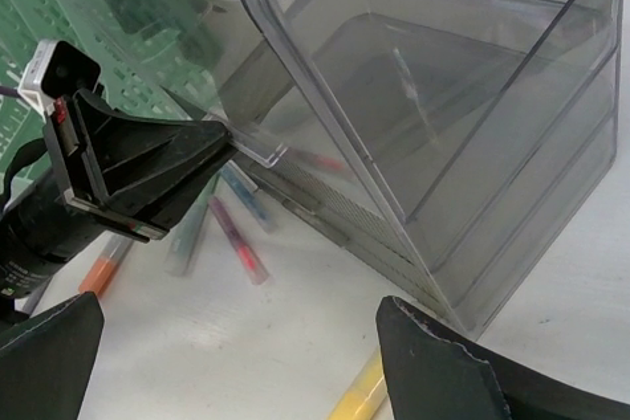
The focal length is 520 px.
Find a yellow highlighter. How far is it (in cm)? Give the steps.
Location: (364, 395)
Edges: (343, 394), (373, 414)
Apparent span = sqrt((373 - 343)^2 + (414 - 394)^2) = 36 px
Actual span: about 2.3 cm
Depth = focal length * actual span / apparent span = 520 * 2.3 / 36 = 33.2 cm
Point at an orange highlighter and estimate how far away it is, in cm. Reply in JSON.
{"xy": [117, 248], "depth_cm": 55.2}
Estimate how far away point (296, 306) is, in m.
0.421
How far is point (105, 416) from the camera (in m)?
0.472
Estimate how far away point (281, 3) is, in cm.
14.3
